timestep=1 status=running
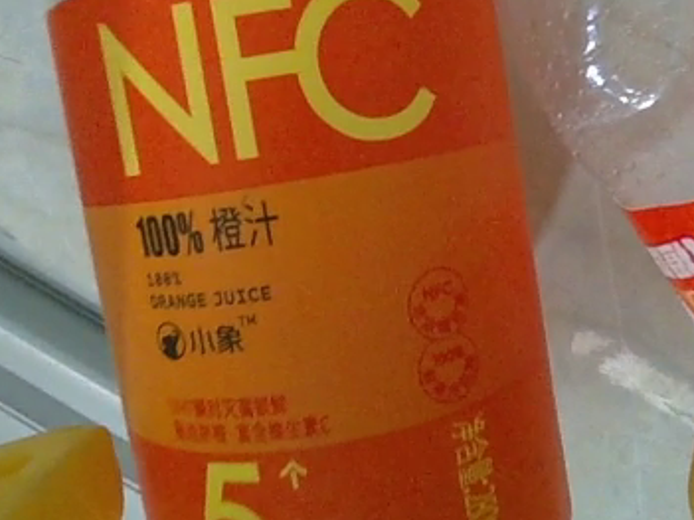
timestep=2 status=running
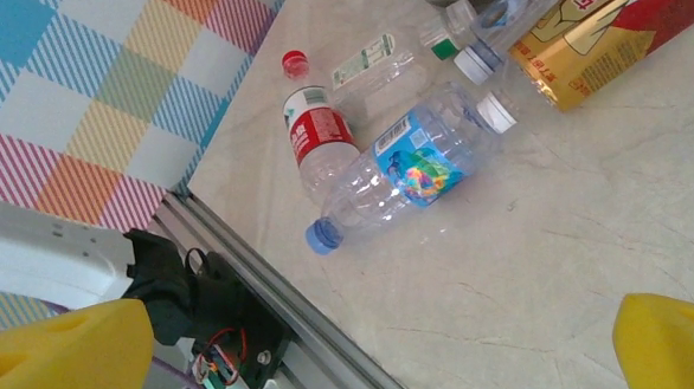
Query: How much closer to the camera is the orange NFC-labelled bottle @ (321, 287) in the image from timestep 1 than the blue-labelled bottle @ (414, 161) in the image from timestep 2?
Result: 27.2 centimetres
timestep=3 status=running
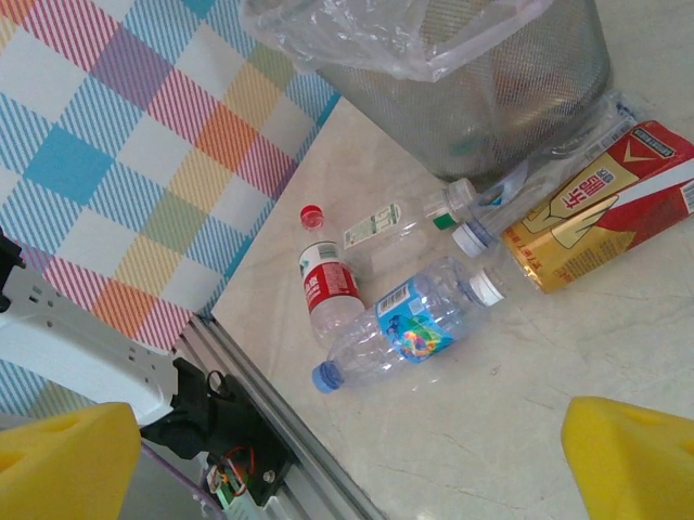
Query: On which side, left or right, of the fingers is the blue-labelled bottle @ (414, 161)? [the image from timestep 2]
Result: right
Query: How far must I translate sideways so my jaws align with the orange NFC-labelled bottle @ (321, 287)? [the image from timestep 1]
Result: 0.9 centimetres to the left
